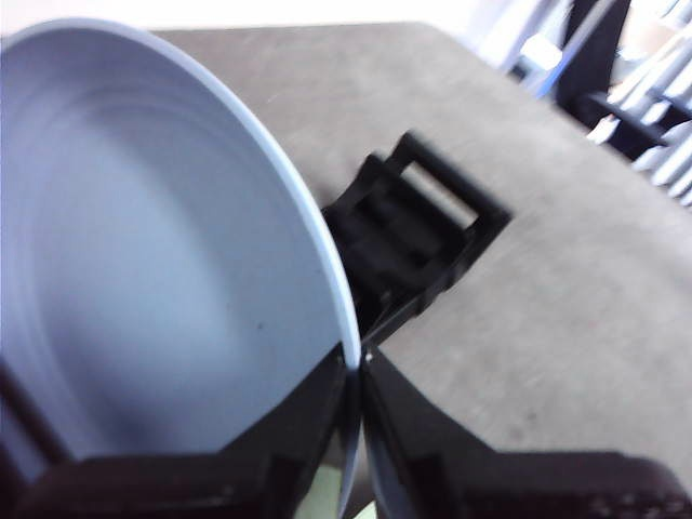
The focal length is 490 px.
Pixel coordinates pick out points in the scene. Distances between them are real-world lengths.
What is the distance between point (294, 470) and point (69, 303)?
149mm

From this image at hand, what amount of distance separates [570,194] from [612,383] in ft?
1.024

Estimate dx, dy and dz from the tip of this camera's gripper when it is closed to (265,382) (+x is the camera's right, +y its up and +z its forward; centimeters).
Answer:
(-2.8, -1.2, 2.3)

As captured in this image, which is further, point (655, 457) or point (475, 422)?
point (655, 457)

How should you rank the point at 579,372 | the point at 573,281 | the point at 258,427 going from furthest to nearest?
the point at 573,281, the point at 579,372, the point at 258,427

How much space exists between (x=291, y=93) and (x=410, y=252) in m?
0.269

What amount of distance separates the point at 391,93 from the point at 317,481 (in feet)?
2.119

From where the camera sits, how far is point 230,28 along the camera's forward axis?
61.8cm

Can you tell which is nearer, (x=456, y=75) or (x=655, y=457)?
(x=655, y=457)

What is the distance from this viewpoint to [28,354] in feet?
0.625

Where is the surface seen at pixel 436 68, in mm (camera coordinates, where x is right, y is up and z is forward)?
(132, 311, 798)

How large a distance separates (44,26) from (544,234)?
20.83 inches

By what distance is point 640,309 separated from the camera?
1.750 feet

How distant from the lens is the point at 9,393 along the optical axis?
0.627ft

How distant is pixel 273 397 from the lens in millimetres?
155

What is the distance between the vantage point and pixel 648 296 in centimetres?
56.0

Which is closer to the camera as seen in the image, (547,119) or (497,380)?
(497,380)

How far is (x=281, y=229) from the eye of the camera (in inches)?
5.50

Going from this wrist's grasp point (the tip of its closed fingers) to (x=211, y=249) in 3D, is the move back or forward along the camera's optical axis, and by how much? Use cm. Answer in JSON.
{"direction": "forward", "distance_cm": 2.4}

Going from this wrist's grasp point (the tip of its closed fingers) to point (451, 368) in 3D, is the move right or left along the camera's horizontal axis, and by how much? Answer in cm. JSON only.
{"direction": "right", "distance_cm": 7.4}

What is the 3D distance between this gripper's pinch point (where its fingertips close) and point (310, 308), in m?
0.020

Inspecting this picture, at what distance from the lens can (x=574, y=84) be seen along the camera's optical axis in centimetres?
144.7

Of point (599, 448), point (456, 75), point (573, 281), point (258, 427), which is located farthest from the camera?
point (456, 75)

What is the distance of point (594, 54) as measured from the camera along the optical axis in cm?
148.6

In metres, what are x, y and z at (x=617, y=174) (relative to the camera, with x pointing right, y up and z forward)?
(0.415, 0.135, 0.777)

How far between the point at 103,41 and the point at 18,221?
0.081 metres

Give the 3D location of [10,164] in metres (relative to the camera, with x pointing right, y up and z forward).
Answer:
(-0.118, 0.033, 0.169)
